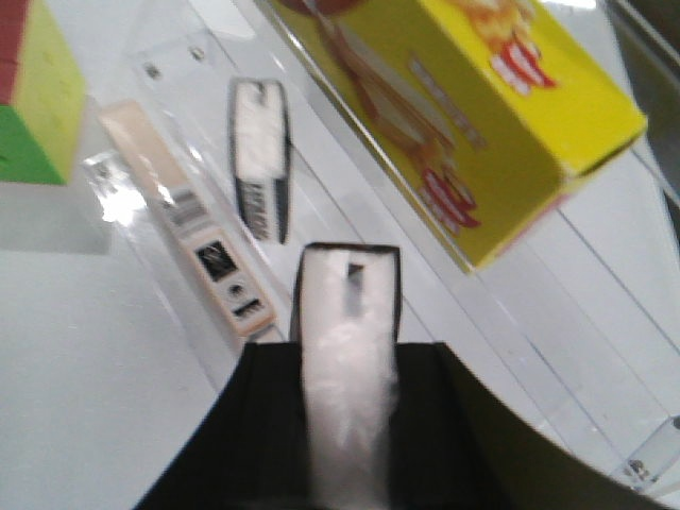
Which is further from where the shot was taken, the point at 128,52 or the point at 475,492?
the point at 128,52

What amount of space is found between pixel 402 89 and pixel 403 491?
157 millimetres

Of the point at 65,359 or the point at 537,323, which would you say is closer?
the point at 65,359

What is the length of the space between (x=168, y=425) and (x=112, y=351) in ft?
0.20

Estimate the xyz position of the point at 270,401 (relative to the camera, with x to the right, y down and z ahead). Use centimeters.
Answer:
(-1.2, 2.9, 9.5)

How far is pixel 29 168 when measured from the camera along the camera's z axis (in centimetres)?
35.2

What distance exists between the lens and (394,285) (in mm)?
113

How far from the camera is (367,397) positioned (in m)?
0.10

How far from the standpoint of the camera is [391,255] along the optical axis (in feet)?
0.38

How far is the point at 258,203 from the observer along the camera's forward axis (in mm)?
258

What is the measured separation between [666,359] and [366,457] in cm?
39.8

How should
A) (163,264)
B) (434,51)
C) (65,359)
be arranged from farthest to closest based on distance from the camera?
(163,264) > (65,359) > (434,51)

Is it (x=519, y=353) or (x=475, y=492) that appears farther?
(x=519, y=353)

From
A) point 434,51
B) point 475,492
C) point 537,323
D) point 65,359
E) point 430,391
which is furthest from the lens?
point 537,323

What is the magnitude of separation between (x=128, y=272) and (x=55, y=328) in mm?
55

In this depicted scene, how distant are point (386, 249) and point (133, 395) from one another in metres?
0.27

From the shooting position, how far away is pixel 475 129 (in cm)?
18.2

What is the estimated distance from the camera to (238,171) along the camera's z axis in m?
0.24

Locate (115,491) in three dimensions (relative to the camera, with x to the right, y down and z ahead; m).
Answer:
(-0.130, 0.146, 0.309)

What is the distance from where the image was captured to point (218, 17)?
44.9 centimetres

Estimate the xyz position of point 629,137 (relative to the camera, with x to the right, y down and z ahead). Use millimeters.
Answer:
(93, -33, 167)

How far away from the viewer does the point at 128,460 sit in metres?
0.32
